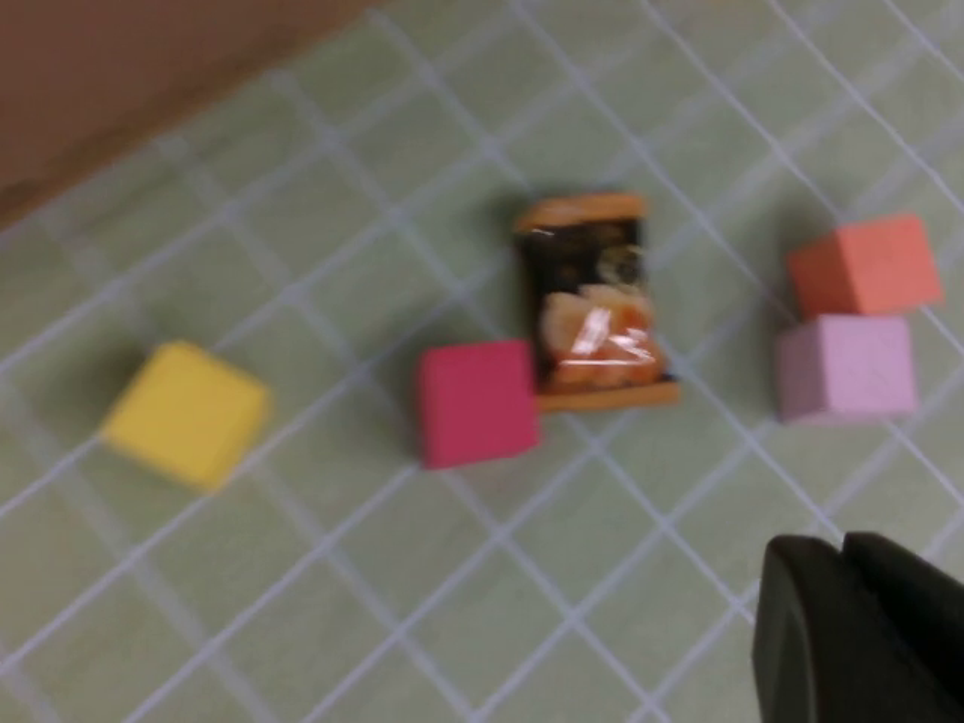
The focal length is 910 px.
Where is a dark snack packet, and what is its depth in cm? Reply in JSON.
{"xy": [600, 357], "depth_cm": 33.2}
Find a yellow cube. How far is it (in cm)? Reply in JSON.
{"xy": [189, 417], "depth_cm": 29.3}
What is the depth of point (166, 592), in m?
0.312
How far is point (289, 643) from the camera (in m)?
0.315
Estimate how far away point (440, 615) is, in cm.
32.7
